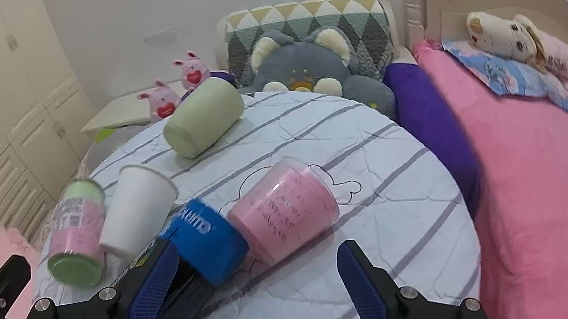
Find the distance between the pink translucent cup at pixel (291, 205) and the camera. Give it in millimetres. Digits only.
171
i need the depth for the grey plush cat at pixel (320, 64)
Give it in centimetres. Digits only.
72.6
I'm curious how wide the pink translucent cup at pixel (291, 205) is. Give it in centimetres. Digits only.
6.9
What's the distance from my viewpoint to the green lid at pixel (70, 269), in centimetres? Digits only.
18.5
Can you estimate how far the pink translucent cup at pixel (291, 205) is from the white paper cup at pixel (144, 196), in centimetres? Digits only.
13.8
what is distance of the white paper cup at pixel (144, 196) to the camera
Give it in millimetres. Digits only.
219
